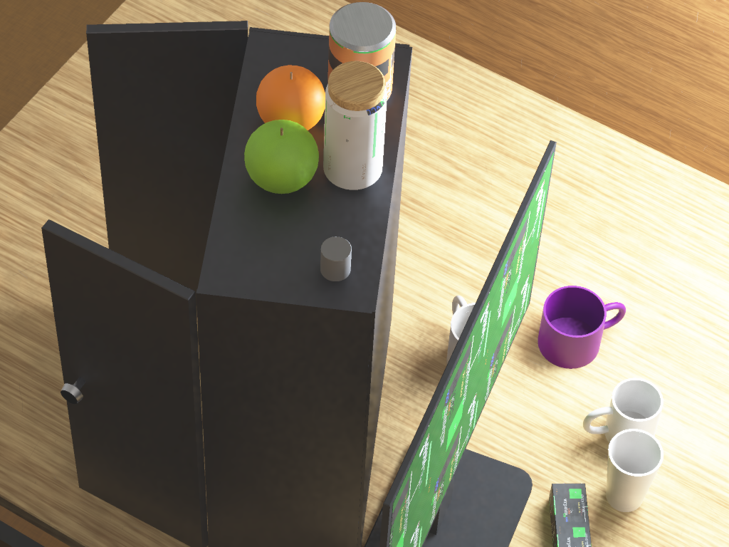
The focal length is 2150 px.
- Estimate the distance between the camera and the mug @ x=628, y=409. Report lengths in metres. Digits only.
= 2.88
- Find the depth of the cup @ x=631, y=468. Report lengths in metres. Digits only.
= 2.80
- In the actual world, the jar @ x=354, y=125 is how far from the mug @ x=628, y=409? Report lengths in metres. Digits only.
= 0.78
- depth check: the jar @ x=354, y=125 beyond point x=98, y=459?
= No.
